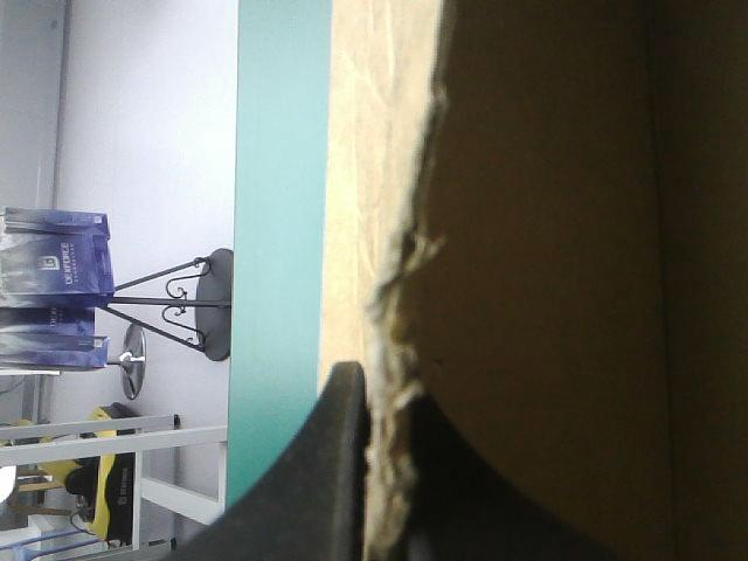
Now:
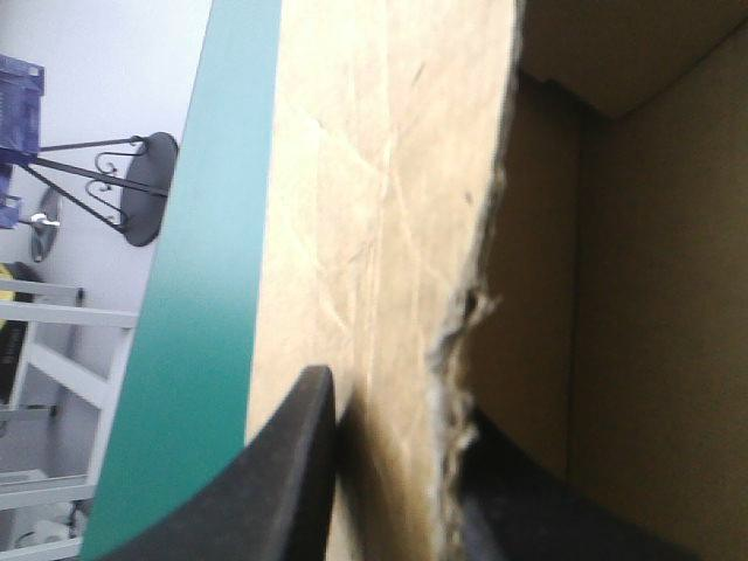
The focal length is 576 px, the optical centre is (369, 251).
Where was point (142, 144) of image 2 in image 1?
[204, 264]
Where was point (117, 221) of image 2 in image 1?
[196, 341]
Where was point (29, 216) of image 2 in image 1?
[117, 357]
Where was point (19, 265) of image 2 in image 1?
[116, 406]
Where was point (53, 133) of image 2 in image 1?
[124, 271]
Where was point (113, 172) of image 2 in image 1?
[184, 295]
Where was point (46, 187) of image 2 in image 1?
[127, 324]
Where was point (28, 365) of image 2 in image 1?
[142, 500]
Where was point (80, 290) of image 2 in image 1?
[175, 417]
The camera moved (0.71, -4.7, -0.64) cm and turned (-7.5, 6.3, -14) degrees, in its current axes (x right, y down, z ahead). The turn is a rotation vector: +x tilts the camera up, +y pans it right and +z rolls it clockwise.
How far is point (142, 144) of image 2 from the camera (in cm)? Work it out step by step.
Same point in image 1: (204, 264)
Lens distortion: small
With the camera's turn undone = (204, 264) rotated by (7.5, -6.3, 14) degrees = (143, 138)
Disparity in y = 138 − 144 = -6 px, too small to triangulate
Depth ≈ 308.0 cm
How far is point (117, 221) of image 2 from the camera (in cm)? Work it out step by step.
Same point in image 1: (196, 341)
Lens distortion: small
With the camera's turn undone = (196, 341) rotated by (7.5, -6.3, 14) degrees = (118, 214)
Disparity in y = 214 − 221 = -7 px, too small to triangulate
Depth ≈ 316.7 cm
